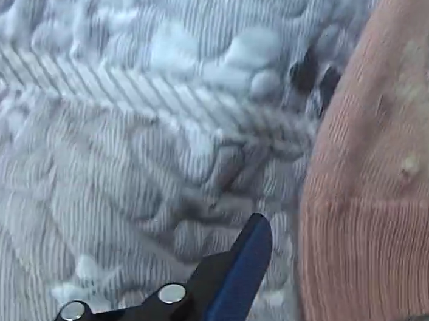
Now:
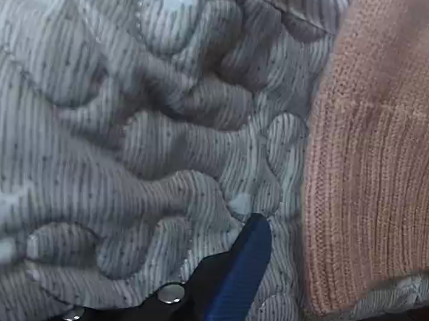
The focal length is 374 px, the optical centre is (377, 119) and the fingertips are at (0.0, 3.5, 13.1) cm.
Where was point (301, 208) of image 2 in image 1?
[299, 278]
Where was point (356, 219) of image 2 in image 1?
[341, 284]
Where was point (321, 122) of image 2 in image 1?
[306, 218]
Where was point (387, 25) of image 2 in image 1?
[345, 145]
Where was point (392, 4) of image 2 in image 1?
[348, 129]
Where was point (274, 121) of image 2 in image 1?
[273, 217]
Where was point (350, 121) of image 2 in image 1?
[326, 215]
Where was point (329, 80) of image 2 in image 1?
[308, 188]
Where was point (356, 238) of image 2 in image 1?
[343, 298]
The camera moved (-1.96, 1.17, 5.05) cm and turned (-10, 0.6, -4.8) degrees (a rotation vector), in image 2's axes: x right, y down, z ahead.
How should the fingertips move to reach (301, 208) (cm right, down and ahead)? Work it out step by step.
In image 1: (299, 278)
Lens distortion: too large to triangulate
Estimated depth ≈ 12.5 cm
Right of the camera = (x − centre x) × depth / focal length = (301 − 377) × 12.5 / 374 = -2.5 cm
Down from the camera = (y − centre y) × depth / focal length = (208 − 119) × 12.5 / 374 = 3.0 cm
Offset = (right, down, depth) − fingertips = (-2.5, 3.0, 12.5) − (0.0, 3.5, 13.1) = (-2.5, -0.5, -0.6) cm
Between the fingers? maybe
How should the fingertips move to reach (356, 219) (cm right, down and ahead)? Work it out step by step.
In image 1: (341, 284)
Lens distortion: too large to triangulate
Estimated depth ≈ 13.7 cm
Right of the camera = (x − centre x) × depth / focal length = (356 − 377) × 13.7 / 374 = -0.8 cm
Down from the camera = (y − centre y) × depth / focal length = (219 − 119) × 13.7 / 374 = 3.7 cm
Offset = (right, down, depth) − fingertips = (-0.8, 3.7, 13.7) − (0.0, 3.5, 13.1) = (-0.8, 0.2, 0.6) cm
Between the fingers? maybe
